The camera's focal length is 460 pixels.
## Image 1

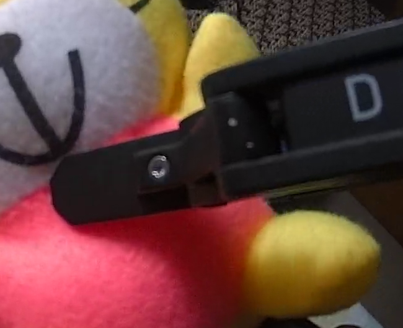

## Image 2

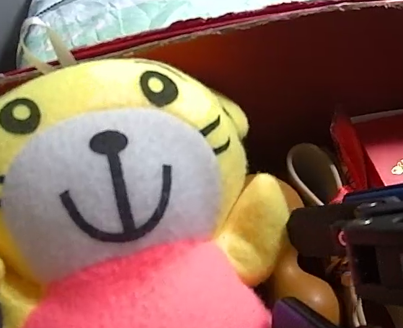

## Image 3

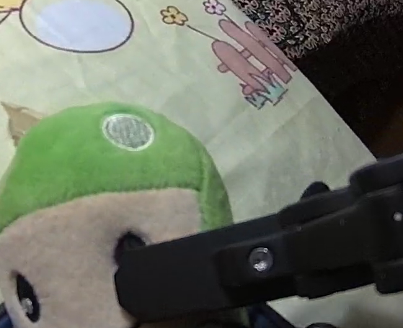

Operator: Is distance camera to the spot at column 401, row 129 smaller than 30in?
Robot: No.
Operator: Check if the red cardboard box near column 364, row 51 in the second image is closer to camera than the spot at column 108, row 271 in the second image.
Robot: No.
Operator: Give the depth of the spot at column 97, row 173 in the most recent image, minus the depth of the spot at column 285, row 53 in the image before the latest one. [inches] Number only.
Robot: -4.4
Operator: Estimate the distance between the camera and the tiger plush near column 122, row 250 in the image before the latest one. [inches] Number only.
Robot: 5.8
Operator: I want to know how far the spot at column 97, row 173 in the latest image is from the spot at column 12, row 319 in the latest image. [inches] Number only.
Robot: 1.9
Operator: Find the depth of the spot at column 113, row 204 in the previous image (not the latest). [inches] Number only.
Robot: 5.9
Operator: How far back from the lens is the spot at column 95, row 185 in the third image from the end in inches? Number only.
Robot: 4.2
